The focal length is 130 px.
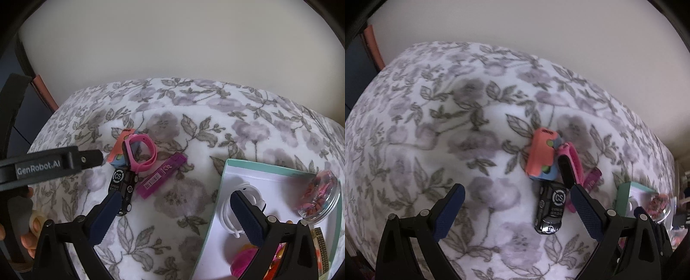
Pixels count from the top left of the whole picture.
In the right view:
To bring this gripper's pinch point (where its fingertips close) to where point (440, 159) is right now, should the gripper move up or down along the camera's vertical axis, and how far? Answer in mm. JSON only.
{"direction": "up", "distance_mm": 19}

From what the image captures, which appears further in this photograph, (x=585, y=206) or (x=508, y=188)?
(x=508, y=188)

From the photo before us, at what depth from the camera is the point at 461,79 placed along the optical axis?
0.23 meters

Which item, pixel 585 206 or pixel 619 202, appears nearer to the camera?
pixel 585 206

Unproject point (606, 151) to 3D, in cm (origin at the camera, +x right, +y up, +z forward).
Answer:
(16.4, -0.6, 20.4)

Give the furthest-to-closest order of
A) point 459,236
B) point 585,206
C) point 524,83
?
point 524,83 → point 459,236 → point 585,206

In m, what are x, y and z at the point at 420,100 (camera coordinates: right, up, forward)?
(-0.194, 0.096, 0.202)

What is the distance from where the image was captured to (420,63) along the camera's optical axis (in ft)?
0.82

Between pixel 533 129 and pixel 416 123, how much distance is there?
0.21 metres

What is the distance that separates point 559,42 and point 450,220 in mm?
384

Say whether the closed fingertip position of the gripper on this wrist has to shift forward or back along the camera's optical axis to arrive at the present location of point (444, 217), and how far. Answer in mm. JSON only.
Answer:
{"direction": "back", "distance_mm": 60}

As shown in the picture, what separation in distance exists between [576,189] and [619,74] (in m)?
0.33

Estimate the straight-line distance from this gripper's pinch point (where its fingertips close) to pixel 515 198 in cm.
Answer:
4.4

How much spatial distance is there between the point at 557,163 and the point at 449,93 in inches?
8.84

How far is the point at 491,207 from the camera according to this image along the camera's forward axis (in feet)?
0.51

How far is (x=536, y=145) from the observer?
17.3 centimetres

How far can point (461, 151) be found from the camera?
17.6cm

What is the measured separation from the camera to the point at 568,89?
249mm

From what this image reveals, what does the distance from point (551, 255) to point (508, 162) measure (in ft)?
0.49

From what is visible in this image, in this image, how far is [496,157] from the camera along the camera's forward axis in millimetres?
179

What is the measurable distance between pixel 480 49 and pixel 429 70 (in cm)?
14.9

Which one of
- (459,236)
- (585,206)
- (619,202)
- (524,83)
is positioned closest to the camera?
(585,206)

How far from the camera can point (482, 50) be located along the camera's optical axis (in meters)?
0.28

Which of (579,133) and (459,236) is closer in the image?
(459,236)

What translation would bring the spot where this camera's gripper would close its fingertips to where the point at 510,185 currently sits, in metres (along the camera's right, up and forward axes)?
(-0.008, -0.015, 0.038)

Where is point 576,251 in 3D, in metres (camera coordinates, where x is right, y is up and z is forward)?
(0.089, -0.157, 0.139)

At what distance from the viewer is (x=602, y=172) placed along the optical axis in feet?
0.62
